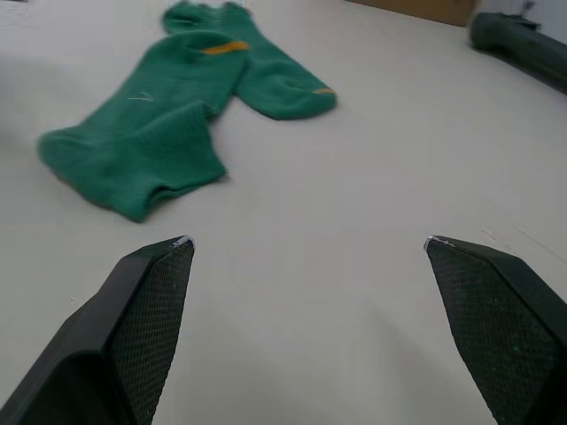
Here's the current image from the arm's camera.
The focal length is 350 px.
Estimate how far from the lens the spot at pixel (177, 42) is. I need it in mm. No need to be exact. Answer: around 300 millimetres
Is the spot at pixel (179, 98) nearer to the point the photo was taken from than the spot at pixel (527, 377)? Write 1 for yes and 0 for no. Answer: 0
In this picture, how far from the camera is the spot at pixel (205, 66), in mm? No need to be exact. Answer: around 292 millimetres
